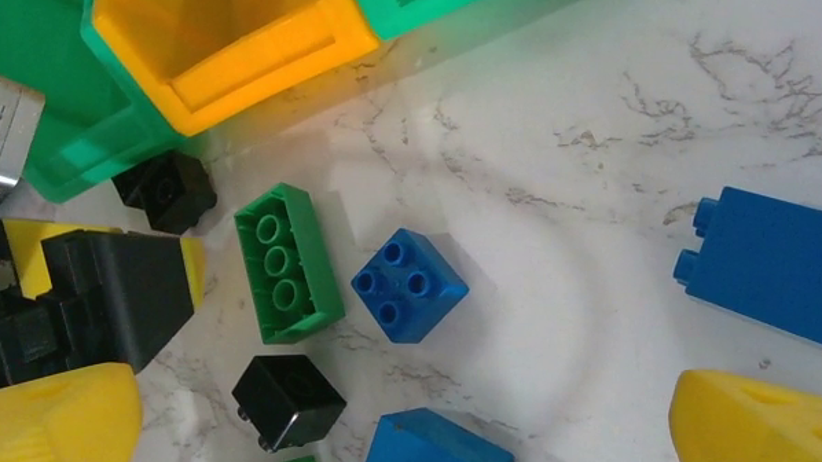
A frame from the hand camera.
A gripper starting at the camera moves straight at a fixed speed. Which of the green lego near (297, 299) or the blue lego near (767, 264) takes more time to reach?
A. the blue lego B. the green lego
B
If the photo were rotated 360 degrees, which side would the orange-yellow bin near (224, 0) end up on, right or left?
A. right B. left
B
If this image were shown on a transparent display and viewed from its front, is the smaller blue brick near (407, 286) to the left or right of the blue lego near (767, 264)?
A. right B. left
B
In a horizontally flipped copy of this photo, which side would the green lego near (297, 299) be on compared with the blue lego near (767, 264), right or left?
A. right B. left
A
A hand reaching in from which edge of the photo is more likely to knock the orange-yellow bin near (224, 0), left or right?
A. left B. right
A
